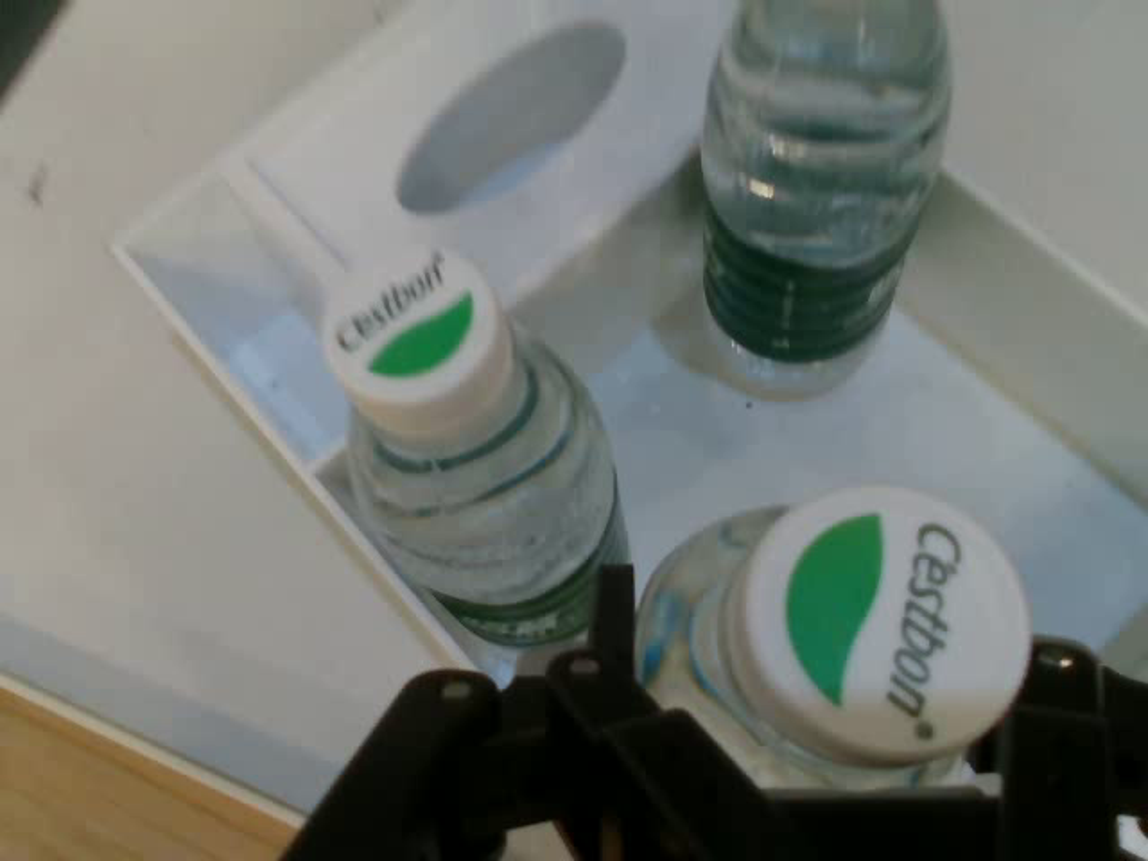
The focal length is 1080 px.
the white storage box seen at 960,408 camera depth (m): 0.371
